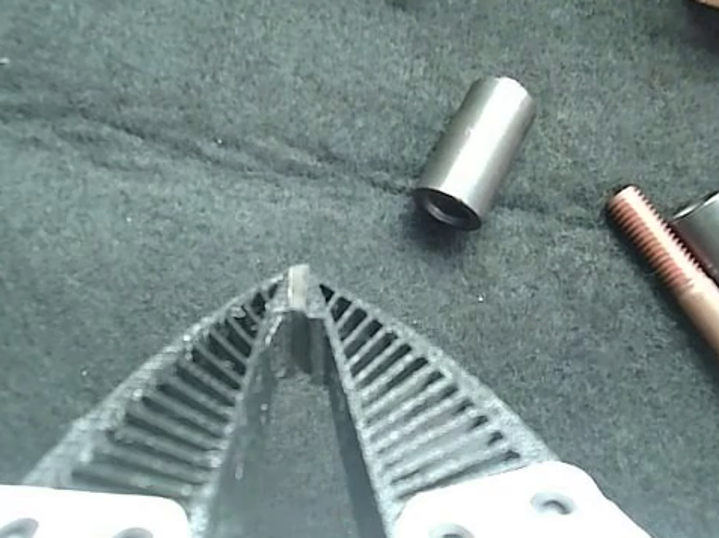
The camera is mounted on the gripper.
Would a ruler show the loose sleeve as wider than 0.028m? No
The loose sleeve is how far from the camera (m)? 0.153m
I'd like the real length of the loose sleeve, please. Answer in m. 0.037m
